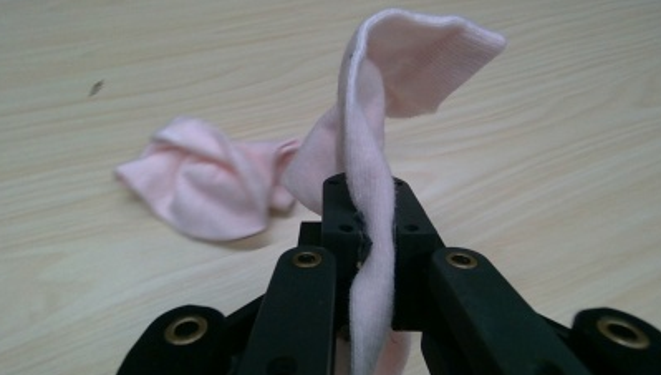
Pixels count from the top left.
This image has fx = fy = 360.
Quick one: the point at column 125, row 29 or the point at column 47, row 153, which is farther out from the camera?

point at column 125, row 29

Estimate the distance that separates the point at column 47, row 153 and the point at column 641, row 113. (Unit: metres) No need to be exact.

0.43

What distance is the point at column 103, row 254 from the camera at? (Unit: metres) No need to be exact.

0.19

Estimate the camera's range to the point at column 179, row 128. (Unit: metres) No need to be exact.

0.22

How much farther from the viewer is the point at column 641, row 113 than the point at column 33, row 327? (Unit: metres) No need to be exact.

0.13

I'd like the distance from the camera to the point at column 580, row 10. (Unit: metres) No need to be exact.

0.38

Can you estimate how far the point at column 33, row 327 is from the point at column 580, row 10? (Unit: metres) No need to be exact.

0.52

